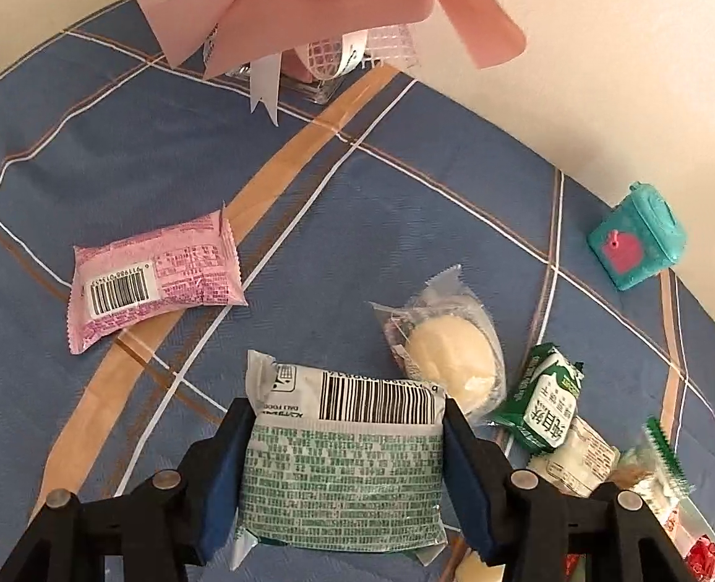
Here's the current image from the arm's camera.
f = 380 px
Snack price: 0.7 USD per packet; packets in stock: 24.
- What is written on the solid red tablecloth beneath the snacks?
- The tablecloth is not solid red; it is blue with stripes.
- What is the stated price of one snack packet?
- 0.7 USD
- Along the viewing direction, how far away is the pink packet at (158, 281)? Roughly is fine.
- I'd estimate 17 centimeters.
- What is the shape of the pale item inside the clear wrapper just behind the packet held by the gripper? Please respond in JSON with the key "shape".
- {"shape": "round"}
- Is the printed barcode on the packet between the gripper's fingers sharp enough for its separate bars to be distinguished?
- Yes, the individual dark bars of that barcode can be distinguished.
